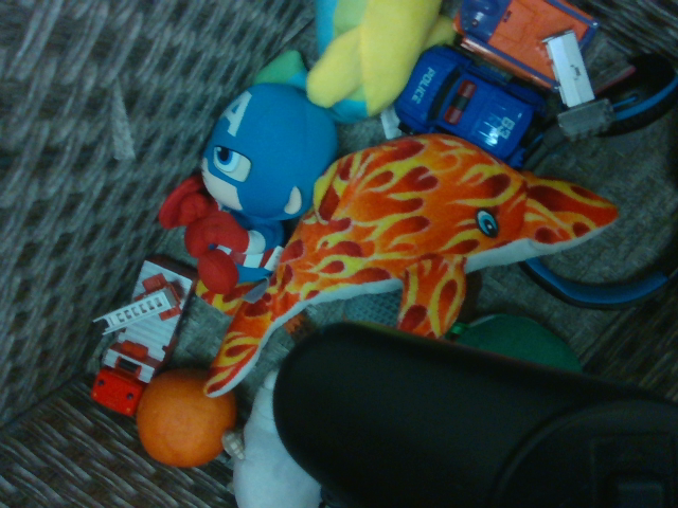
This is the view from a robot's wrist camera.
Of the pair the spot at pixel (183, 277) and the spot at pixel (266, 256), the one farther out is the spot at pixel (183, 277).
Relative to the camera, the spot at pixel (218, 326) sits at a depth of 11.5 inches.
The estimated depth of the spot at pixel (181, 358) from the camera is 11.8 inches.
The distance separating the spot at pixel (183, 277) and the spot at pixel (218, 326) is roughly 1.2 inches.
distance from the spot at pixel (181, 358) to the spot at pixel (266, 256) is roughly 3.6 inches
